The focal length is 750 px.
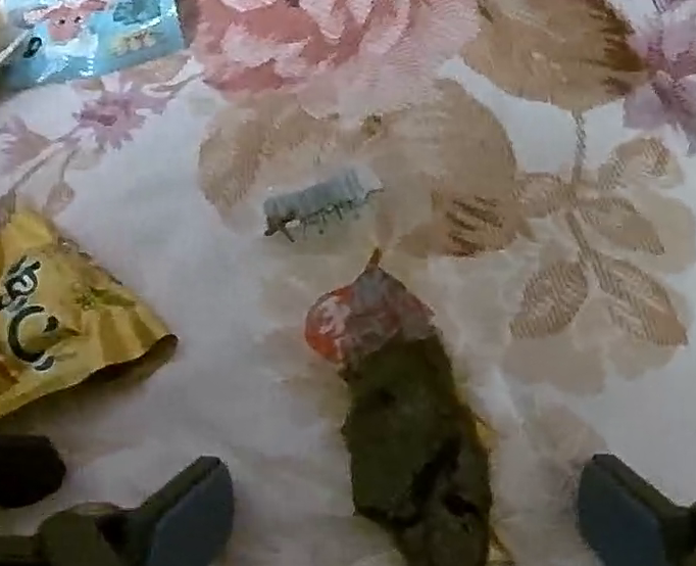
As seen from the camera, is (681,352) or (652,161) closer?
(681,352)

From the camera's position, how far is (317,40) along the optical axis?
0.23 meters

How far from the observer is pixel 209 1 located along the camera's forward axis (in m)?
0.26

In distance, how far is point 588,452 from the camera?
15.2 centimetres

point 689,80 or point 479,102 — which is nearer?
point 689,80

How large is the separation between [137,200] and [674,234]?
0.478 feet

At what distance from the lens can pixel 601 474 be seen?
0.400 feet

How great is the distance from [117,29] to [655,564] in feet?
0.77

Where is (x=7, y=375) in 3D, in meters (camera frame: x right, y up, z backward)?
(-0.081, -0.022, -0.165)

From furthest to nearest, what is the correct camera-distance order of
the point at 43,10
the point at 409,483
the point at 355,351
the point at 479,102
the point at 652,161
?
the point at 43,10 > the point at 479,102 > the point at 652,161 > the point at 355,351 > the point at 409,483

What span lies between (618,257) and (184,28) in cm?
17.2

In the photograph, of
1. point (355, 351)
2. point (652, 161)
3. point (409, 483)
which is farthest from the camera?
point (652, 161)

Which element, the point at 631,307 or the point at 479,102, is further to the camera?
the point at 479,102

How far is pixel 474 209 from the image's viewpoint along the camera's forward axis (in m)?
0.19

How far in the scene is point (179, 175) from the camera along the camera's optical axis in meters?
0.21

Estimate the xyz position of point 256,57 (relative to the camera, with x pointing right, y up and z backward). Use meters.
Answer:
(-0.030, 0.073, -0.237)

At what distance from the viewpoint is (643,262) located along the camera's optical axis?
176mm

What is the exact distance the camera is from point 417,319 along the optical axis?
170 millimetres

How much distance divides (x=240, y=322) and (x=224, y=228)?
3.0cm

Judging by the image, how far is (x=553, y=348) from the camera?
16.7cm

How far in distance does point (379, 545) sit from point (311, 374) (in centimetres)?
4.3

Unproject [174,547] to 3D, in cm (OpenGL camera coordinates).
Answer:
(-2.7, -4.0, -10.9)

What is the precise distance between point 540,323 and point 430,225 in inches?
1.55
